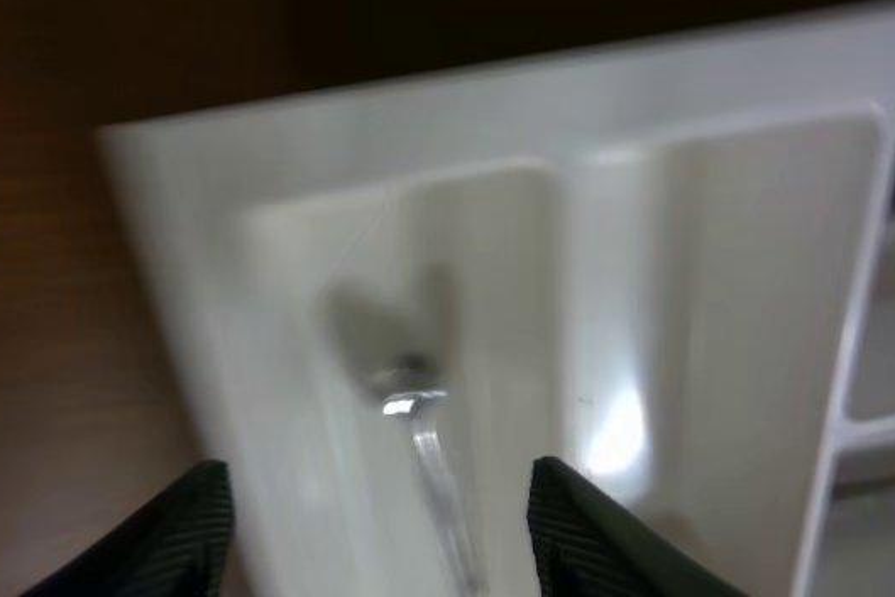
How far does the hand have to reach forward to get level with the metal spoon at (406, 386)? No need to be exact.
To be level with the metal spoon at (406, 386), the gripper must still advance 9 cm.
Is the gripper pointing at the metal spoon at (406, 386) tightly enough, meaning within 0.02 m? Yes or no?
no
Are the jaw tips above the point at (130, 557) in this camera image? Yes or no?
Yes.
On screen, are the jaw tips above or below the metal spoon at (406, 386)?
In the image, the jaw tips are below the metal spoon at (406, 386).
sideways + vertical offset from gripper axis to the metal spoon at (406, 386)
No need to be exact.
To center the metal spoon at (406, 386) on the tool axis, the gripper moves 1 cm right and 4 cm down.
